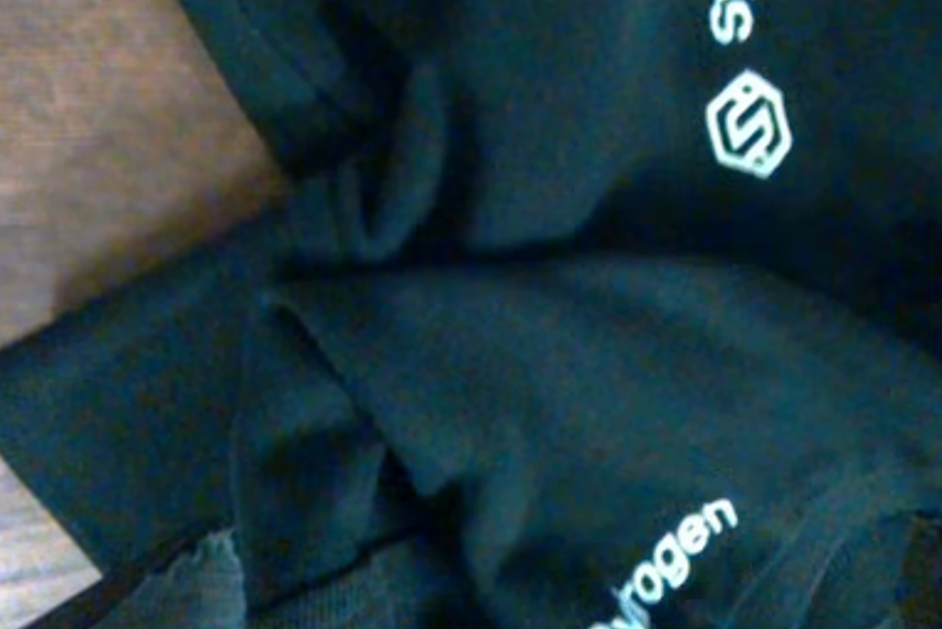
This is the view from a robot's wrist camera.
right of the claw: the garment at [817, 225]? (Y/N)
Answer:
Y
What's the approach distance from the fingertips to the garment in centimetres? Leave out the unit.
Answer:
11.1
